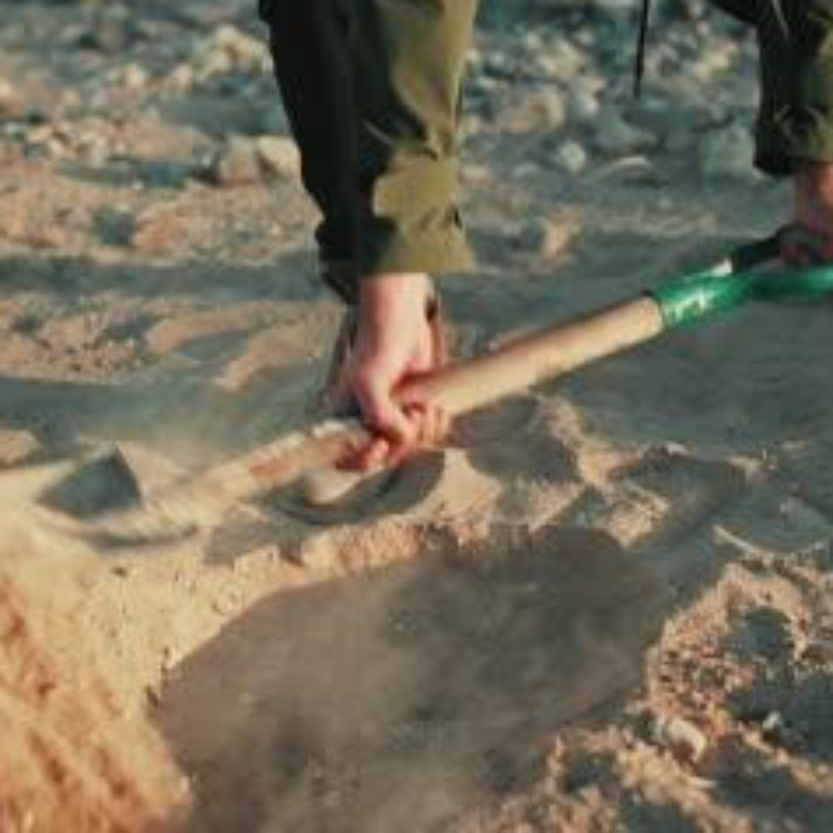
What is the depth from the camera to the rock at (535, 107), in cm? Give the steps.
Edge pixels: (492, 120), (567, 112)
True size across the line of sight ≈ 21.3 cm
Size in pixels = sqrt((567 - 492)^2 + (120 - 112)^2) = 75 px
Focal length ≈ 1610 px
Distance = focal length * true size / size in pixels = 1610 * 21.3 / 75 = 457.2 cm
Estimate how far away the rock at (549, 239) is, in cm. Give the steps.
Edge pixels: (516, 237), (573, 237)
True size across the line of sight ≈ 13.3 cm
Size in pixels = 573 - 516 = 57 px
Distance = focal length * true size / size in pixels = 1610 * 13.3 / 57 = 375.7 cm
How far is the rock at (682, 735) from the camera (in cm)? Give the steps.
Edge pixels: (651, 719), (705, 752)
True size across the line of sight ≈ 7.8 cm
Size in pixels = sqrt((705 - 651)^2 + (752 - 719)^2) = 63 px
Distance = focal length * true size / size in pixels = 1610 * 7.8 / 63 = 199.3 cm
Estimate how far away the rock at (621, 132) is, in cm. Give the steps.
Edge pixels: (593, 136), (658, 136)
True size across the line of sight ≈ 17.6 cm
Size in pixels = 658 - 593 = 65 px
Distance = focal length * true size / size in pixels = 1610 * 17.6 / 65 = 435.9 cm
